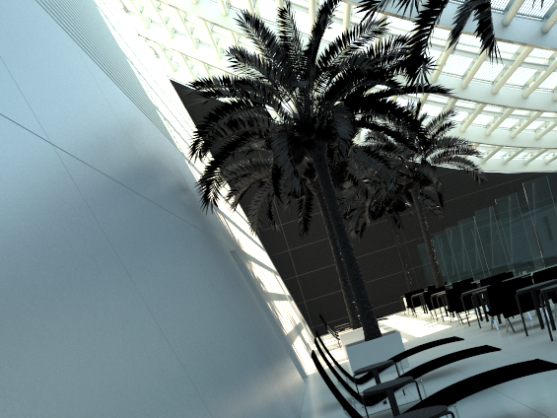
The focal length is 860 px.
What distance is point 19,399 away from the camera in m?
3.14

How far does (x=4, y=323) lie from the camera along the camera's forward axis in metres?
3.48

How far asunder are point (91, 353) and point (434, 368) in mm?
6081

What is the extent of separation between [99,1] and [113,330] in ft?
60.5

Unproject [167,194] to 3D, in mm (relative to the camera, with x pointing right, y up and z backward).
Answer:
(-1529, 170, -12310)

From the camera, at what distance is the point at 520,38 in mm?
21946

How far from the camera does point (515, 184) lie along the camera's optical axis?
4028 centimetres

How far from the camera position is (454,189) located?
4041 centimetres

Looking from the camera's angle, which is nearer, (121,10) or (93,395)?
(93,395)

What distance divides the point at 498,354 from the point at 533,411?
5210 millimetres

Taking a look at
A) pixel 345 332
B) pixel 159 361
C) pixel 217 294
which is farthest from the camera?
pixel 345 332

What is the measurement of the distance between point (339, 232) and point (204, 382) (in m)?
9.15

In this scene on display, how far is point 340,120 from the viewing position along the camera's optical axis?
47.5 feet

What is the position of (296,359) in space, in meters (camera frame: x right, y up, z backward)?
(0.39, -3.36, -19.41)

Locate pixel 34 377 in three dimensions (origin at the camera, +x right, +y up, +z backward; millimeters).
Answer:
(-978, -660, -3419)

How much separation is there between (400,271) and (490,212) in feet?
55.0

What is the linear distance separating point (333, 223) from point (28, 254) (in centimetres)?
1172

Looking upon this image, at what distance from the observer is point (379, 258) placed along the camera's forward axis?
40.3m

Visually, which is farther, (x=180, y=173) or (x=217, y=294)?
(x=180, y=173)

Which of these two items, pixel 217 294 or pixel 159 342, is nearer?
pixel 159 342

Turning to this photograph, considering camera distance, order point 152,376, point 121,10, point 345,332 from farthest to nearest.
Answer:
point 121,10 → point 345,332 → point 152,376

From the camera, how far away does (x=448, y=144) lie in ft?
99.1

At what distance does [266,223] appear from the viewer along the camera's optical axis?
133 feet
